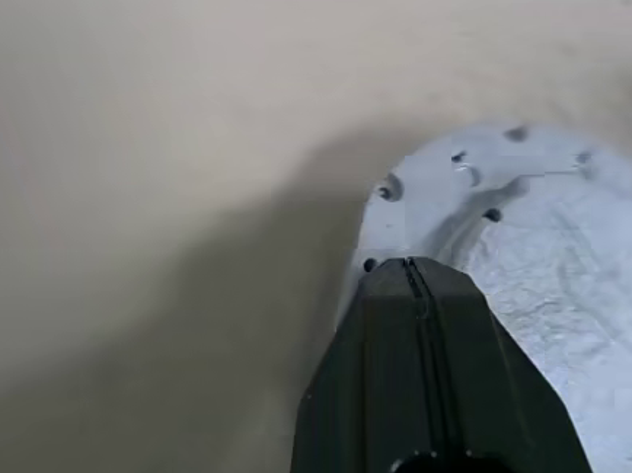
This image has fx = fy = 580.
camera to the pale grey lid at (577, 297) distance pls roughly 11.2 cm
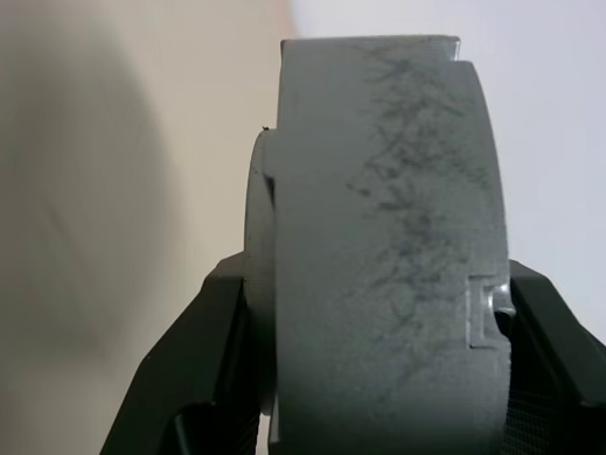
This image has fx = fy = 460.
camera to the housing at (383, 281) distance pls roughly 6.0 cm
